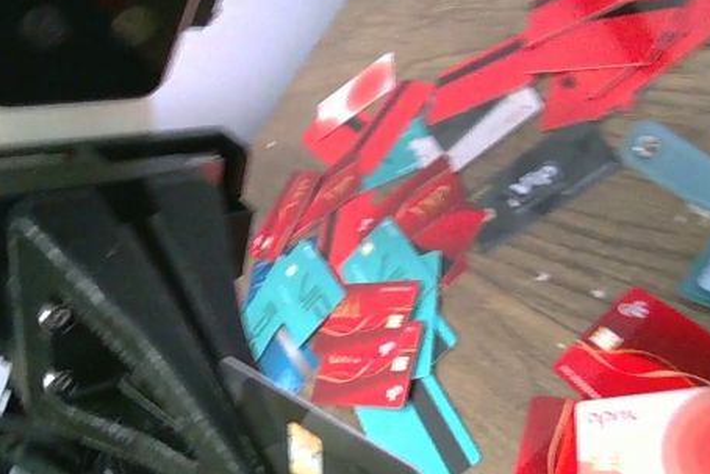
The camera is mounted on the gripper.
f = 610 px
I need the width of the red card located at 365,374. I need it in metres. 0.049 m
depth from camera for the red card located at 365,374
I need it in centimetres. 38.3 cm
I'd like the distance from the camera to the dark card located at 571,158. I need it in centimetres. 34.0 cm
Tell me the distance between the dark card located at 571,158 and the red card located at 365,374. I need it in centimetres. 17.2 cm
